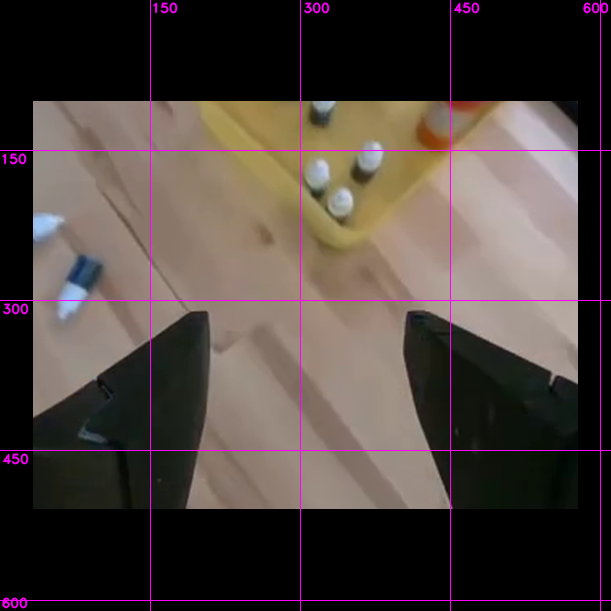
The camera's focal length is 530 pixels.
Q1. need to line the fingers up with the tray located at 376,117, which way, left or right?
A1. right

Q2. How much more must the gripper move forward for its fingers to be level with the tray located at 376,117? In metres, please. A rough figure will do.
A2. ~0.36 m

